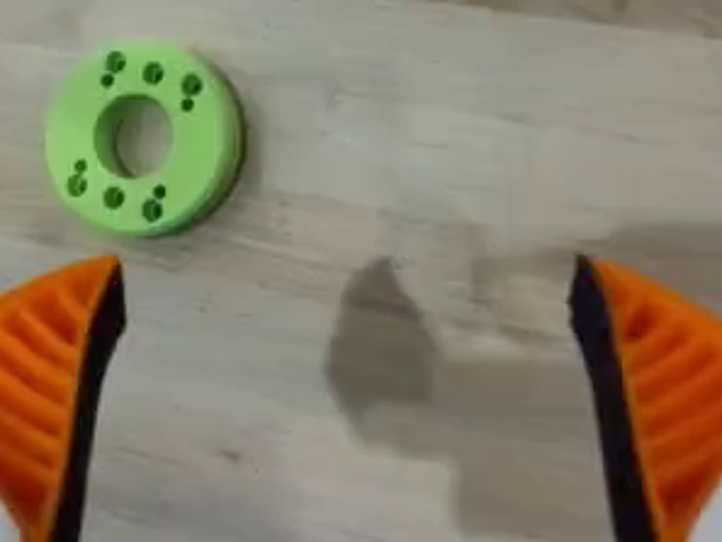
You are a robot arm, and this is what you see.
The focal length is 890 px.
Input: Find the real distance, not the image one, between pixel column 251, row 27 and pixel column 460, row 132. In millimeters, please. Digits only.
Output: 108
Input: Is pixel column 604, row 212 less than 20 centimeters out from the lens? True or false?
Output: false
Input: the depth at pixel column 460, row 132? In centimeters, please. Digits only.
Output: 38.2
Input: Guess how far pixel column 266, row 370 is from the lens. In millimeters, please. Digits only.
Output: 396
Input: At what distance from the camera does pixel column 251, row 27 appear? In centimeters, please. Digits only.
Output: 40.0
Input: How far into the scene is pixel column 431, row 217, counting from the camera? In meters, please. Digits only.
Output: 0.383
